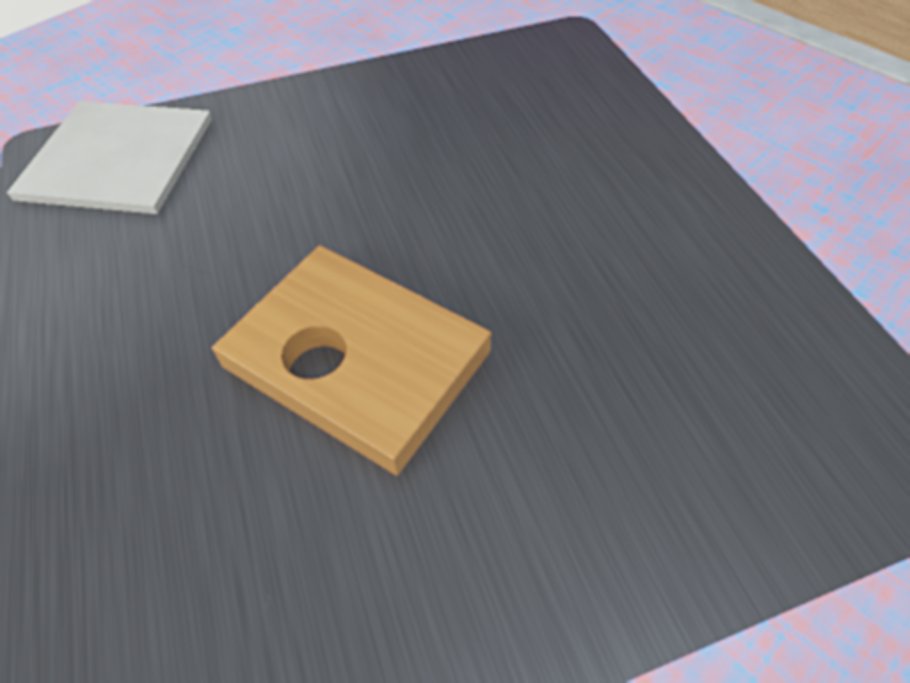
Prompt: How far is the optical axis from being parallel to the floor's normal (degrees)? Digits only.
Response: 35

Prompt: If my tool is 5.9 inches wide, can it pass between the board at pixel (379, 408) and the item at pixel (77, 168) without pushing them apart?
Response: No.

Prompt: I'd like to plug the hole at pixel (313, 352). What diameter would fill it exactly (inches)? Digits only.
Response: 1.0

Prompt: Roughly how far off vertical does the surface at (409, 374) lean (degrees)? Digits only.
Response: 90

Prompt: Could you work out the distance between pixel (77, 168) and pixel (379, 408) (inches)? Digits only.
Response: 8.9

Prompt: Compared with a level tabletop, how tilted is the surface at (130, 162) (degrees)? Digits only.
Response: 0

